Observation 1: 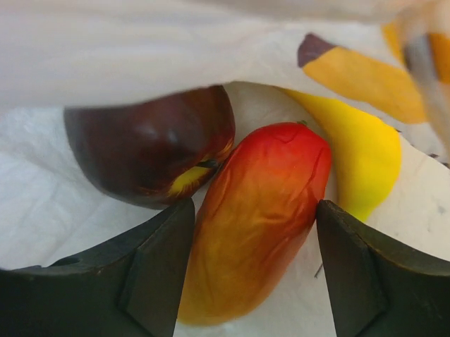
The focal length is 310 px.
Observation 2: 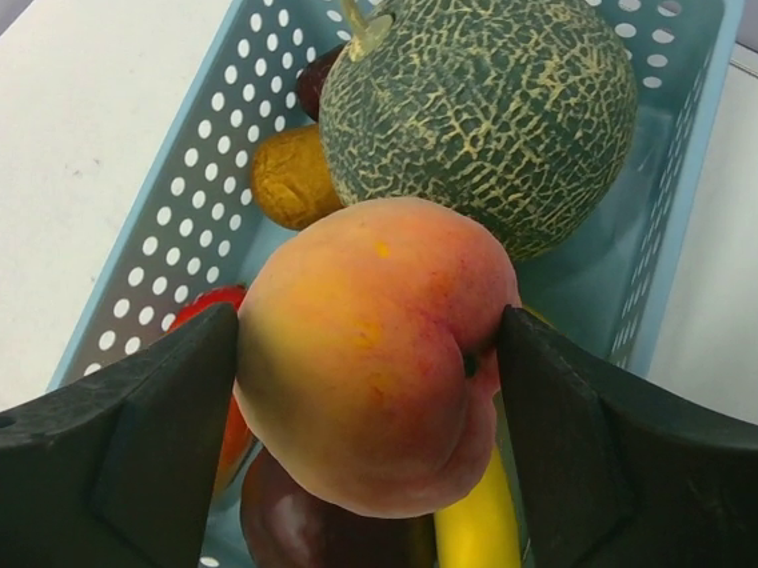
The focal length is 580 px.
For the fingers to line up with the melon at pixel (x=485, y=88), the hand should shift 3.5 centimetres right.
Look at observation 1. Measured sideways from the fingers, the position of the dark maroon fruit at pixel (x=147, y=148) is 4.1 centimetres left.
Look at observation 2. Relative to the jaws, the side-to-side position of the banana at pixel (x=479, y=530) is 3.8 centimetres right.
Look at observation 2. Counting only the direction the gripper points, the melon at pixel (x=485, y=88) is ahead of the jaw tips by 6.6 centimetres.
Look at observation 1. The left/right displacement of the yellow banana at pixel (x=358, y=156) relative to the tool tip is 5.4 centimetres right.
